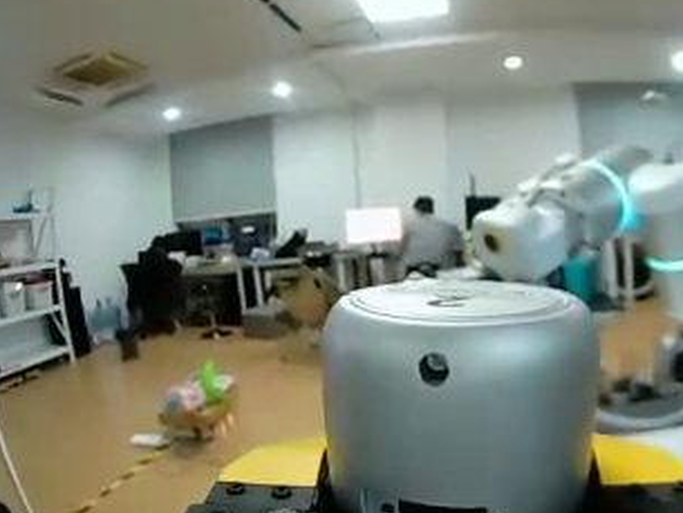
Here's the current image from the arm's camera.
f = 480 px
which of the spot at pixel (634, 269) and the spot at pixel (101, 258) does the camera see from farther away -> My answer is the spot at pixel (101, 258).
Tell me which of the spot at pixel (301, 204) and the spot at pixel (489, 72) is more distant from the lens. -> That would be the spot at pixel (301, 204).
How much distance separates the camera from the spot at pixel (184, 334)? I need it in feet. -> The camera is 17.1ft from the spot at pixel (184, 334).
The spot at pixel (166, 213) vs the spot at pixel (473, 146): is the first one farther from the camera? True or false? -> true
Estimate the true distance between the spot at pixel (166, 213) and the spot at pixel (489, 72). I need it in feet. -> They're about 14.0ft apart.
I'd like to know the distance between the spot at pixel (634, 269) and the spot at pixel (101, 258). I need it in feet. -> Around 19.2ft, point to point.
